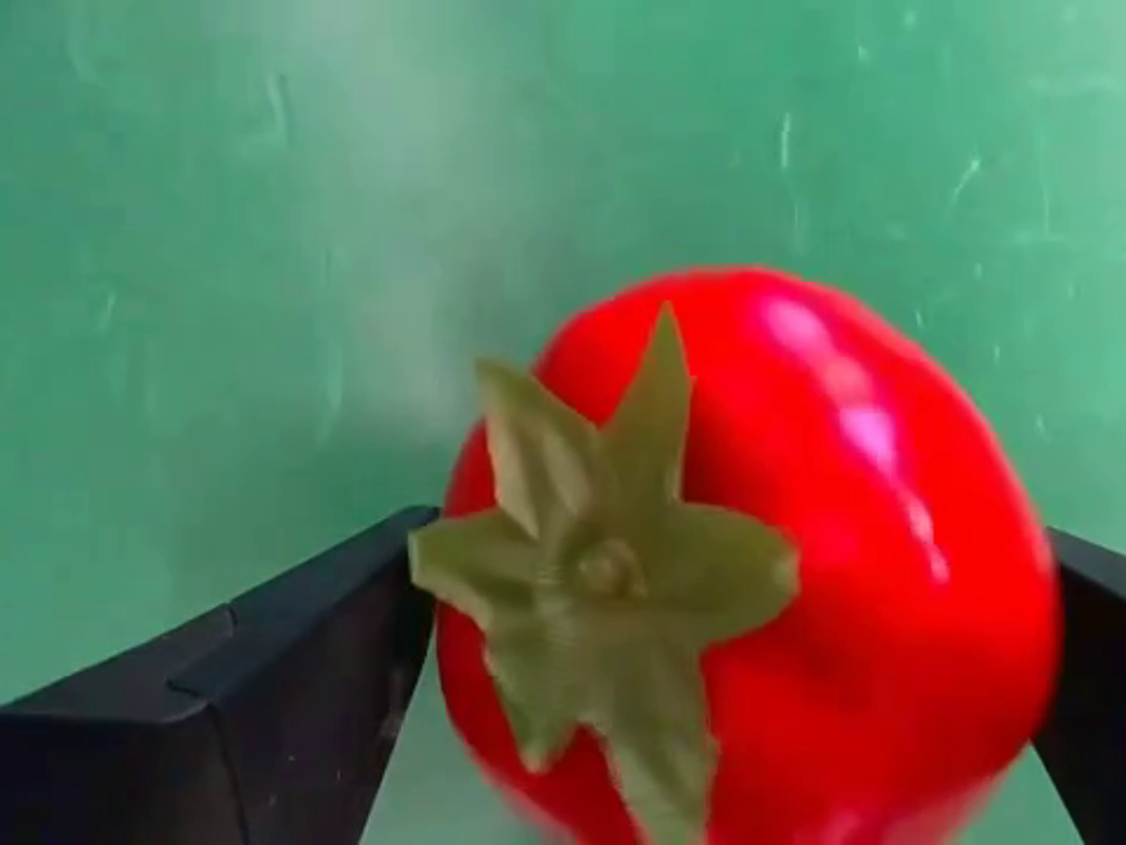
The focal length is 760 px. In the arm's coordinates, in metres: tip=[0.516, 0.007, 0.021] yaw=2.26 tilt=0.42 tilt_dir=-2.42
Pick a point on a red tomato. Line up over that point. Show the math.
Red tomato: pixel (770, 564)
Where the gripper would land: (725, 552)
Offset right in the picture ~ 0.000 m
Offset up in the picture ~ 0.004 m
Picture right, in the arm's axes = (cos(yaw), sin(yaw)) = (cos(2.26), sin(2.26)) = (-0.636, 0.772)
Picture up, in the arm's axes = (-sin(yaw), cos(yaw)) = (-0.772, -0.636)
Move = offset right * picture right + offset up * picture up = 0.000 * (-0.636, 0.772) + 0.004 * (-0.772, -0.636) = (-0.003, -0.003) m
New position = tip + move = (0.516, 0.007) + (-0.003, -0.003) = (0.513, 0.004) m
Distance to move = sqrt((-0.003)**2 + (-0.003)**2) = 0.004 m
Lined up to begin with (within 0.02 m)? 0.004 < 0.02, so yes
